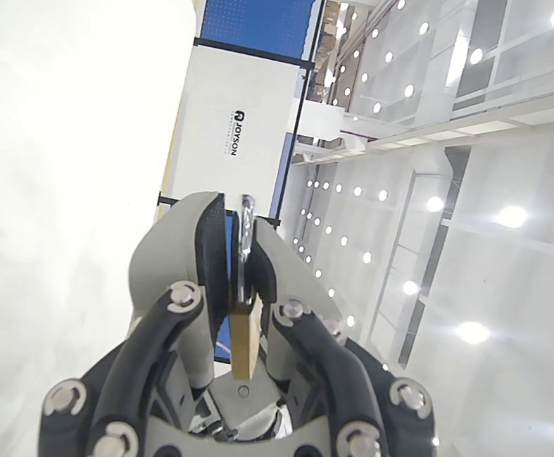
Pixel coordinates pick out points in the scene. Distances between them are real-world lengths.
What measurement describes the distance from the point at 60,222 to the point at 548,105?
5315 millimetres

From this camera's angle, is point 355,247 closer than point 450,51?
No

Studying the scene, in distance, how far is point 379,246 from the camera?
8.586m

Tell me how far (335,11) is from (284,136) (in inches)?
324.34

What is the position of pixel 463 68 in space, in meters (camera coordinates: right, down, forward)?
(3.248, -2.781, 5.981)

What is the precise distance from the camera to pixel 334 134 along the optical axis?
813.1 centimetres

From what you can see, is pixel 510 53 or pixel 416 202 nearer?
pixel 510 53

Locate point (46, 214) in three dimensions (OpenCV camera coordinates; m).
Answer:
(-0.177, -0.011, 0.242)

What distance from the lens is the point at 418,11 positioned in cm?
697.4

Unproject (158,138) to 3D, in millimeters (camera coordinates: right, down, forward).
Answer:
(-181, -138, 498)

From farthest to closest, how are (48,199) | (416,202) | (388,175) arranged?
(388,175), (416,202), (48,199)

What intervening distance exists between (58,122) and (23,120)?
3.9cm

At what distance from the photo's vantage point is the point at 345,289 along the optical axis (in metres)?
9.723

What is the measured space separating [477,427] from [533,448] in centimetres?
94.6

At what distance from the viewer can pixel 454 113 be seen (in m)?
6.154

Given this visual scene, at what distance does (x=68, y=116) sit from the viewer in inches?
9.50

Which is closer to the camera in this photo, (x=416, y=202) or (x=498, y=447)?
(x=498, y=447)

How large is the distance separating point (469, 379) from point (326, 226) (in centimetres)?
582.1

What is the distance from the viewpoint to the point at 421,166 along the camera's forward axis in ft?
24.256

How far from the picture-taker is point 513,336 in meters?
5.223

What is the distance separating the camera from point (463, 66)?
236.72 inches

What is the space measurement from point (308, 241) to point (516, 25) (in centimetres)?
746.8

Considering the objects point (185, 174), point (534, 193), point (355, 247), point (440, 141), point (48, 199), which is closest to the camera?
point (48, 199)
